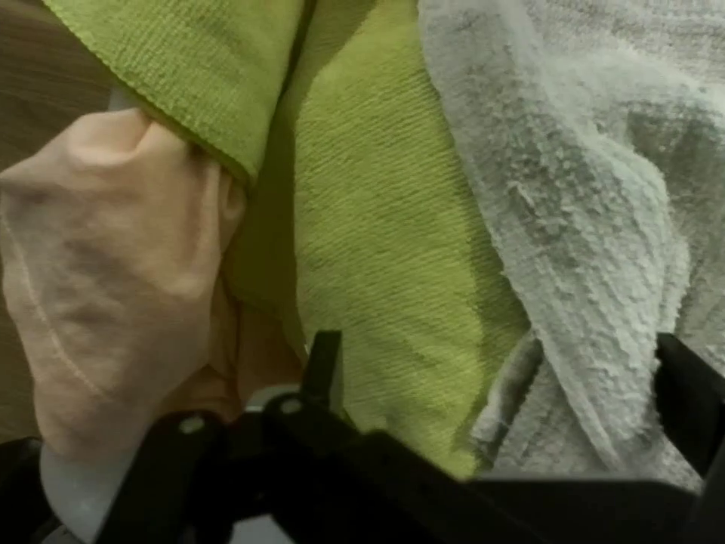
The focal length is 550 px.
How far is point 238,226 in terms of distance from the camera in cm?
21.6

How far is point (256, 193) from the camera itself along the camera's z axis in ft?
0.71

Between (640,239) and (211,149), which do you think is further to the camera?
(211,149)

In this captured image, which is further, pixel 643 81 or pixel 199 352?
pixel 199 352

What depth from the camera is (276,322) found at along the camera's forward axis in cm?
26.2

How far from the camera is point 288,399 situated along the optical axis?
117 mm

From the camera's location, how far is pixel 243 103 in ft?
0.59

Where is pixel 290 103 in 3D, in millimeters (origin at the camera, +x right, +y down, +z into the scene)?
(-26, -61, 201)

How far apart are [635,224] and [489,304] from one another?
1.82 inches

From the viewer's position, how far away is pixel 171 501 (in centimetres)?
8.9

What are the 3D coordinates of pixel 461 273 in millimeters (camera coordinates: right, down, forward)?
(30, 1, 164)

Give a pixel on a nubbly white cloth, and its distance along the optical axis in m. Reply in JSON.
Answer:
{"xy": [581, 227], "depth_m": 0.141}

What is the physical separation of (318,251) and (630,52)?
0.391ft

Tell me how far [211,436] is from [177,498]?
1.7 centimetres

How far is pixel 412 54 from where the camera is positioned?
17.3cm

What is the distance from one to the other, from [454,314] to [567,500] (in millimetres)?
80

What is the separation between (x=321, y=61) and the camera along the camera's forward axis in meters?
0.20
